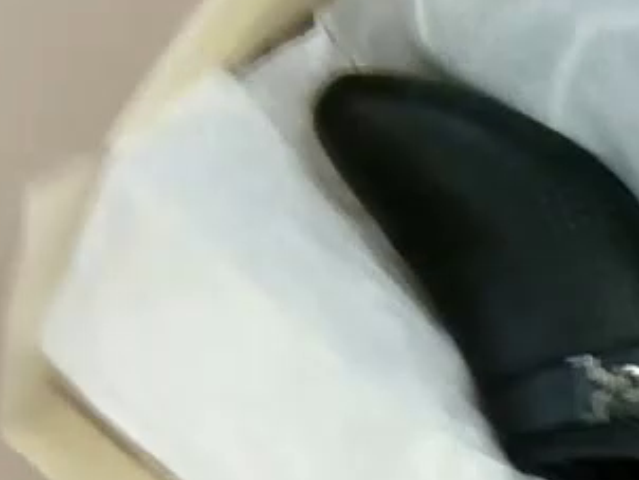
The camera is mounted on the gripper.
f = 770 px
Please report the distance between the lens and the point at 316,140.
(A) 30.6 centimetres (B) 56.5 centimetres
(A) 30.6 centimetres
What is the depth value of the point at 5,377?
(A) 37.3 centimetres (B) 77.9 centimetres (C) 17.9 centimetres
(A) 37.3 centimetres
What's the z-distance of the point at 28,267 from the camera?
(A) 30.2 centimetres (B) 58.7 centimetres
(A) 30.2 centimetres
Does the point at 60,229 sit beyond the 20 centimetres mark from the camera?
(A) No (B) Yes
(B) Yes
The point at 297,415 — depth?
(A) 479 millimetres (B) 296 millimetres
(B) 296 millimetres
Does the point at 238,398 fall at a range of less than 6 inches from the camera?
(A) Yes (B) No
(B) No
